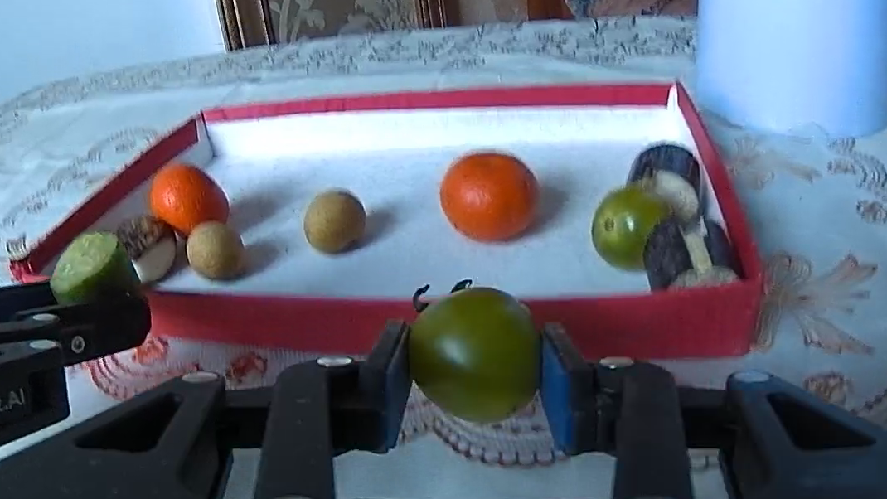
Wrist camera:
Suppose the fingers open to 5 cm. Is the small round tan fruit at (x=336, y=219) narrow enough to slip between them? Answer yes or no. Yes
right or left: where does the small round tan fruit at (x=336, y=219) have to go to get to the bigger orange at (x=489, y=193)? Right
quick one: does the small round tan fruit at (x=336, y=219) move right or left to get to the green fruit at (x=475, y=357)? Right
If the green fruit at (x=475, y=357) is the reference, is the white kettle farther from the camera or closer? Farther
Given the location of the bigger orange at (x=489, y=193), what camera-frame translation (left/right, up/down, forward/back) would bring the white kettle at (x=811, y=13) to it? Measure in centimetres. 19.6 cm left, 10.6 cm down and 5.7 cm back
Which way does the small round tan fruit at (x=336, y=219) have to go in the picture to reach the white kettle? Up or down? Up
